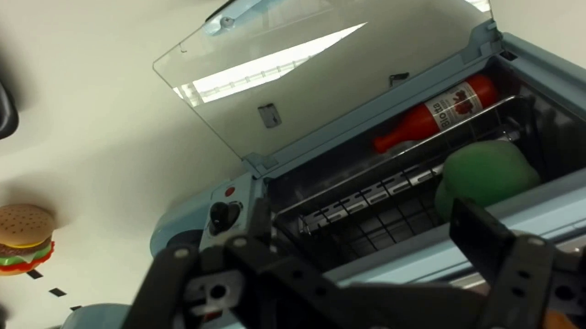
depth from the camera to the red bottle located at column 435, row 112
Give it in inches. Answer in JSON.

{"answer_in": 11.9}

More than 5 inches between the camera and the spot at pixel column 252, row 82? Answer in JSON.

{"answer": true}

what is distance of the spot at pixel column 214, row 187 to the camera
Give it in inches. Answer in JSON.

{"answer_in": 15.5}

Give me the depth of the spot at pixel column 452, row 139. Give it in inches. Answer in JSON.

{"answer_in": 12.2}

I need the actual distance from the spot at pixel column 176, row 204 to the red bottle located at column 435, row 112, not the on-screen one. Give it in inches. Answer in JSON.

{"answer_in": 12.7}

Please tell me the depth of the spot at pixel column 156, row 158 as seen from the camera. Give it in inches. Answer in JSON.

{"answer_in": 15.2}

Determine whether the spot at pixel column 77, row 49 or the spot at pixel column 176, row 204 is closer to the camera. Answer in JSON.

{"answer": "spot at pixel column 77, row 49"}

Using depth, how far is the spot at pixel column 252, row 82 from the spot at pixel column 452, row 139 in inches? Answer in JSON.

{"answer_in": 7.8}

